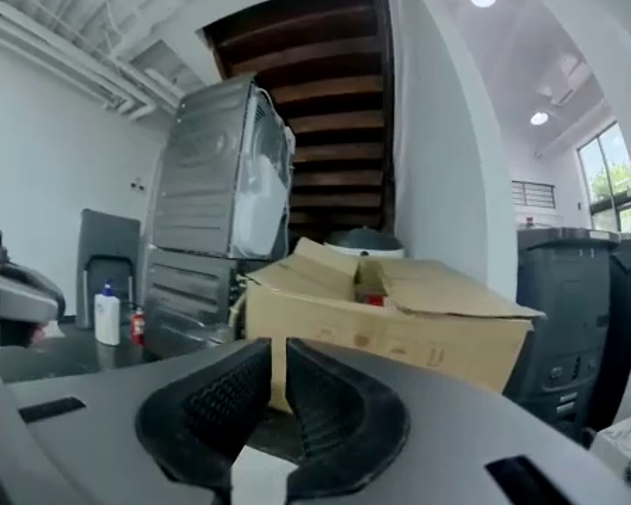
How far is the spot at pixel [100, 149] from the spot at pixel [375, 250], in m? Roughly is fine. -> 2.7m
Depth of the spot at pixel [100, 149] from the viewer, in m? Roughly is fine. -> 1.3m
Along the camera's optical axis, how much farther is the spot at pixel [314, 226] than the spot at pixel [342, 342], in m? Roughly is fine. -> 2.1m
How far does the spot at pixel [457, 365] sit from the spot at pixel [283, 38], in m? Roughly is fine. -> 1.9m
So how far away from us is the spot at pixel [375, 250] in this picture, in m? Roughly is fine. -> 1.2m
